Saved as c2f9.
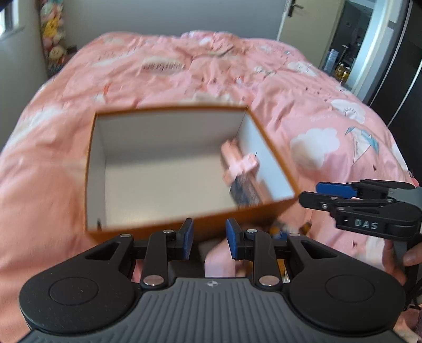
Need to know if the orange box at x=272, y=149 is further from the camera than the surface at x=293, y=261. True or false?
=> True.
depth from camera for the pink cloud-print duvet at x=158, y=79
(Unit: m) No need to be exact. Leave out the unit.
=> 0.62
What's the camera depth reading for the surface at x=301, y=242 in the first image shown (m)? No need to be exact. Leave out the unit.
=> 0.09
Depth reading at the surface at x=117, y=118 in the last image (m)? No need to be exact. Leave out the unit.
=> 0.31
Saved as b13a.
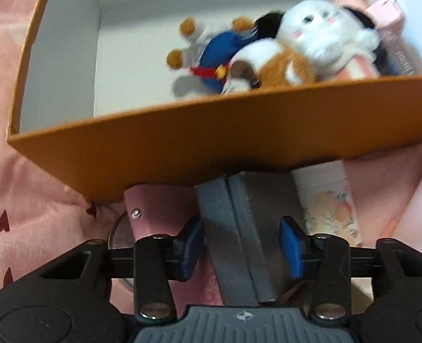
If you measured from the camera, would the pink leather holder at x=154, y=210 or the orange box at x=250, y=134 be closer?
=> orange box
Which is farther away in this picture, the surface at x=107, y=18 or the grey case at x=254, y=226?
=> surface at x=107, y=18
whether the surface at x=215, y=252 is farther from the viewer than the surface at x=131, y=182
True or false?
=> False.
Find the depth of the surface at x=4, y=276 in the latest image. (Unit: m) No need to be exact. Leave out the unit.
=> 0.13
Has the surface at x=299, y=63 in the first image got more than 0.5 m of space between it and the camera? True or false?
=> True.
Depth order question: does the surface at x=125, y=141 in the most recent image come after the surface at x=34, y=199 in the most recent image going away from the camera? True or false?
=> False.
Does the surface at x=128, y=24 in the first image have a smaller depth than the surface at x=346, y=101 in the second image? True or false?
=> False.
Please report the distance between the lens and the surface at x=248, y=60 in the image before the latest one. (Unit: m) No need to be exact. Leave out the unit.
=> 0.89
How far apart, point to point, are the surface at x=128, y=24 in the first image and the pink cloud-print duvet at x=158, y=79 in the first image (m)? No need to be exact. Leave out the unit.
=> 1.58
